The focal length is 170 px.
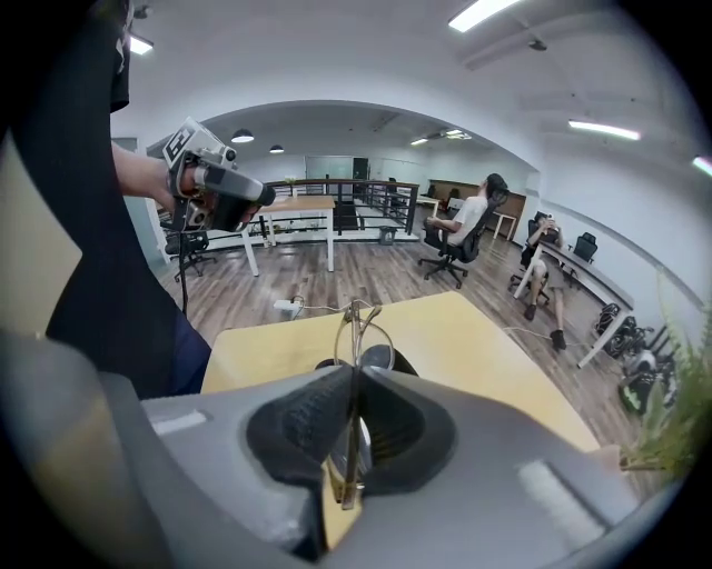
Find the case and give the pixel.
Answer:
(376, 357)

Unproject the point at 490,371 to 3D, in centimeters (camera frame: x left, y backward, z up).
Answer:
(-25.8, -25.2, -17.2)

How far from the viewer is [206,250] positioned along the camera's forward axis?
223.1 cm

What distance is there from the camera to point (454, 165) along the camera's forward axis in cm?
457.5

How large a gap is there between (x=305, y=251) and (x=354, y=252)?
2.416 ft

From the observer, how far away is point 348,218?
2.921 metres

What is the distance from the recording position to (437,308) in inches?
15.84

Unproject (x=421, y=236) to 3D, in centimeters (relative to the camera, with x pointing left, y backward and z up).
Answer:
(-124.2, -307.0, 91.1)

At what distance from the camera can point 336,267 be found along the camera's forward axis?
2.092 meters

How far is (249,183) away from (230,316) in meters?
1.571

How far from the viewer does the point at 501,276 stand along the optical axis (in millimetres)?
2155

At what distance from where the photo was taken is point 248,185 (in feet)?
0.539

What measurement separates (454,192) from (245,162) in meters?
7.241

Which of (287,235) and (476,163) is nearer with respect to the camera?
(287,235)

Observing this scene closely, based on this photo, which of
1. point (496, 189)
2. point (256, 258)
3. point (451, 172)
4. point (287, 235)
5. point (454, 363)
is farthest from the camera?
point (451, 172)

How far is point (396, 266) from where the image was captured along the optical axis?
7.194 feet

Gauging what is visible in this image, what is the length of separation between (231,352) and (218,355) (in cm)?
2.9

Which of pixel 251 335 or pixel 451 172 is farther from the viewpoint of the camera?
pixel 451 172
